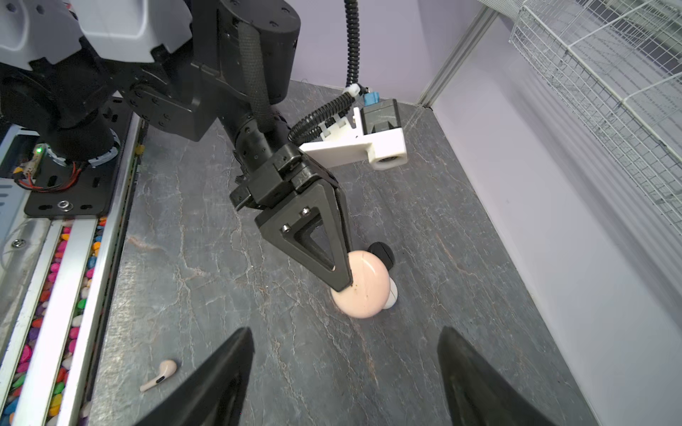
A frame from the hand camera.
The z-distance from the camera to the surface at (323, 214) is 18.6 cm.
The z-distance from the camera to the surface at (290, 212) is 18.9 cm.
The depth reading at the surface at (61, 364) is 23.3 cm.
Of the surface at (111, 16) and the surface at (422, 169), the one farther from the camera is the surface at (422, 169).
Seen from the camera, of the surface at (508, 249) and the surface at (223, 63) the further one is the surface at (508, 249).
